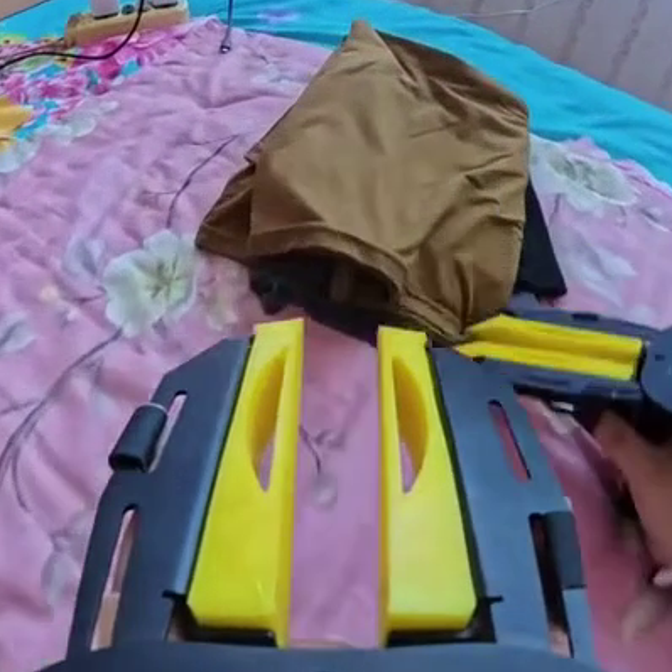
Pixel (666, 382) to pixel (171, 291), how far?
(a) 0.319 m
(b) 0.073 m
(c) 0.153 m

(a)

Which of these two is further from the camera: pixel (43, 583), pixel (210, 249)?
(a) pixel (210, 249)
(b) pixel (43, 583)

(a)

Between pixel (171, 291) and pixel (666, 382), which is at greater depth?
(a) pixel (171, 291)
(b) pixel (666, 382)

(a)

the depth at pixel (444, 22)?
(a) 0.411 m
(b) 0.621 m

(b)

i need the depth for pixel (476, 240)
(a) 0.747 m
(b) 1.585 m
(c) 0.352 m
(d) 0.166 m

(c)

